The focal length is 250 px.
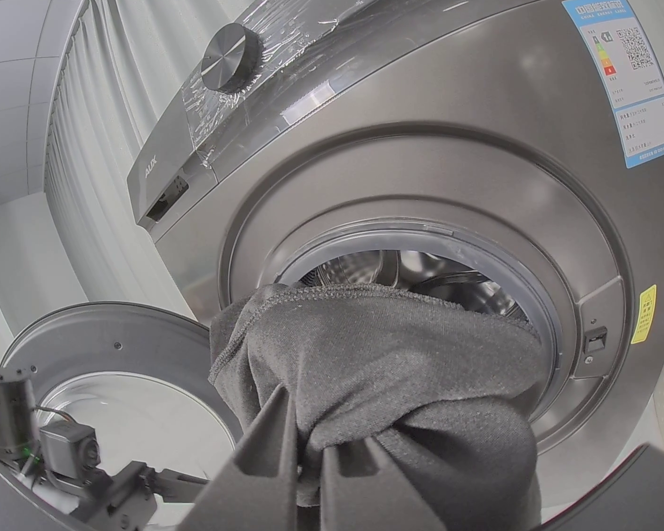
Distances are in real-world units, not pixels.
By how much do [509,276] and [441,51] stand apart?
15.7 cm

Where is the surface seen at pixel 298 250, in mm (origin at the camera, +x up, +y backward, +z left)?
(14, -227, 31)

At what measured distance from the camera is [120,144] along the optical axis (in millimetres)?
964

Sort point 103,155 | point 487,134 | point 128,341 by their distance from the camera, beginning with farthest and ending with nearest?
point 103,155 > point 128,341 > point 487,134

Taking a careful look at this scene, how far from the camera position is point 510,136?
0.121 m

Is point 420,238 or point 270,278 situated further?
point 270,278

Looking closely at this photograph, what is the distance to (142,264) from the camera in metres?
1.324

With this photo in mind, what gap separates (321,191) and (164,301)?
1.621 m

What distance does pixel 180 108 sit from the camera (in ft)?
0.660

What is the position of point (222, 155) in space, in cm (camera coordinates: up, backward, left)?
(10.3, -20.1, 10.1)

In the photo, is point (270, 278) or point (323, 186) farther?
point (270, 278)

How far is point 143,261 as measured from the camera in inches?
51.22

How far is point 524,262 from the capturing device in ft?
0.512

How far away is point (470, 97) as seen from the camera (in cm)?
11.9

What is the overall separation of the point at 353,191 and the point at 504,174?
108 mm

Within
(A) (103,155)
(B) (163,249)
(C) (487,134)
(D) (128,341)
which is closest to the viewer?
(C) (487,134)

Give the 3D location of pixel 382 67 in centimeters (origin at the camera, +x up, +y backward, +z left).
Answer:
(12.4, -12.7, -3.5)

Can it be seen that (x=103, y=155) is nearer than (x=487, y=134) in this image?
No

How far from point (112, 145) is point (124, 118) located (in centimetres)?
25.3

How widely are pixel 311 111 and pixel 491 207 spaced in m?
0.142

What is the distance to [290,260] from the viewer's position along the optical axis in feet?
0.768

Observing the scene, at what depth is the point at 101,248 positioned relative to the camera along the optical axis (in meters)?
1.574
